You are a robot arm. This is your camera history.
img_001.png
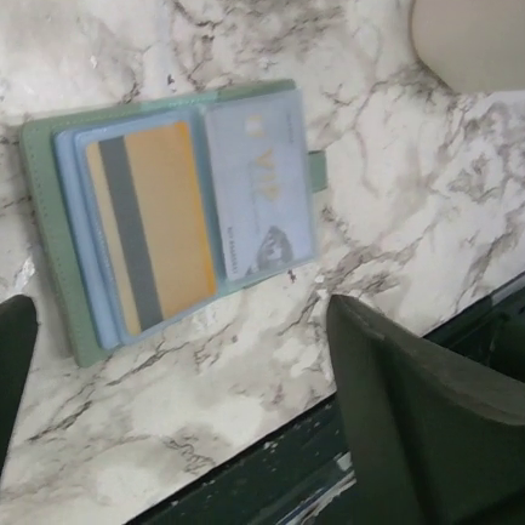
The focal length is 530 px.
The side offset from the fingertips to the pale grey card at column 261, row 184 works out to 0.035 m to the right.
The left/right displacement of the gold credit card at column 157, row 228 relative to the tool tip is 0.015 m to the left.
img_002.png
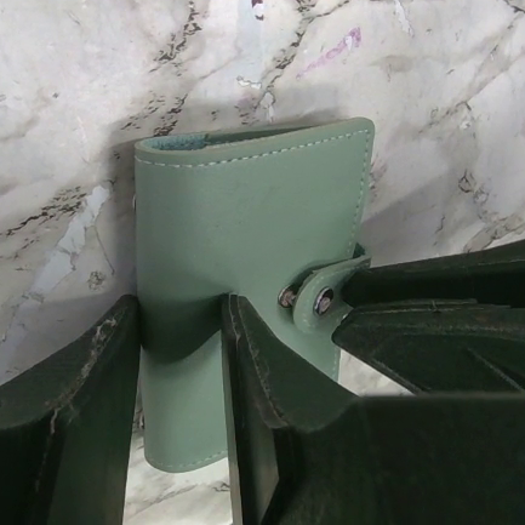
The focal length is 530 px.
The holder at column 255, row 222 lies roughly 0.032 m from the fingertips.
